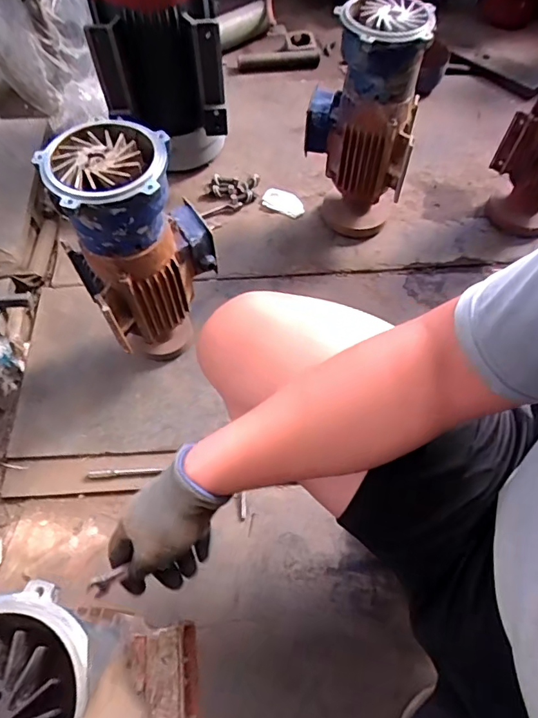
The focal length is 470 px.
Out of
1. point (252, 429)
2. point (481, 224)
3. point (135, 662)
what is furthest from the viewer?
point (481, 224)

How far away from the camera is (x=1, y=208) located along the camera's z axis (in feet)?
3.786

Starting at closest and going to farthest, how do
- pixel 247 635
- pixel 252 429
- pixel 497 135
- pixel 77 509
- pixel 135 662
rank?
1. pixel 252 429
2. pixel 135 662
3. pixel 247 635
4. pixel 77 509
5. pixel 497 135

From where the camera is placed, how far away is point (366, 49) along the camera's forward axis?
84.8 cm

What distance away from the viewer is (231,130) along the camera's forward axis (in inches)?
57.97

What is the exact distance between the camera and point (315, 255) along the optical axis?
117.9 cm

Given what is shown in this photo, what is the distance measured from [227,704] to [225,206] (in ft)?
3.643

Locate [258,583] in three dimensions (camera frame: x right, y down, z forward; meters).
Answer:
(-0.019, 0.388, 0.807)

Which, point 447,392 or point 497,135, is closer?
point 447,392

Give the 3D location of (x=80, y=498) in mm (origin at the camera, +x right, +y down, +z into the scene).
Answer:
(-349, 260, 879)

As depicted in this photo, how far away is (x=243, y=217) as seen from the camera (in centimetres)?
129.3

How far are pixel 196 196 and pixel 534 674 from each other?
1254 mm

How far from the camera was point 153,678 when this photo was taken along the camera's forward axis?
0.505 metres

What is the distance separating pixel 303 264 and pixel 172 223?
429 millimetres

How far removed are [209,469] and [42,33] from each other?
1561mm

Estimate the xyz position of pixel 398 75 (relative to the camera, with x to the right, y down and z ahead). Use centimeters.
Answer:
(24.3, -53.0, 89.0)

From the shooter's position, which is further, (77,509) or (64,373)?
(64,373)

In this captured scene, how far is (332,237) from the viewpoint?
120.8 centimetres

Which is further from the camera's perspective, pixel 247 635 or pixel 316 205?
pixel 316 205

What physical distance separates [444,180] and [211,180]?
2.177 ft

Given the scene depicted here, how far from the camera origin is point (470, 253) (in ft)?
3.866

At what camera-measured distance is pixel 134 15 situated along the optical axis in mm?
1023

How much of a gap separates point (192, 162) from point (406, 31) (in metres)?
0.680
